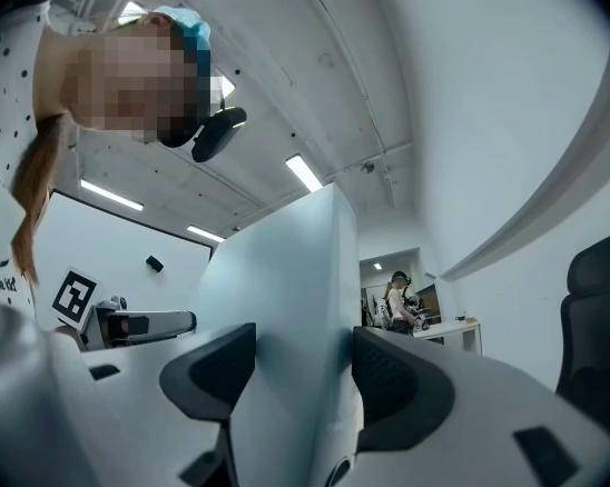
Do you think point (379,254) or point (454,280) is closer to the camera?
point (454,280)

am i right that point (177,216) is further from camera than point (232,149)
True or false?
True

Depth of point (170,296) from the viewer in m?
0.88

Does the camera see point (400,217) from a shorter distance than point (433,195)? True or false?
False

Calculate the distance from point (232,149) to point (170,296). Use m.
2.28

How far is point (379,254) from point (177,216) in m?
5.10

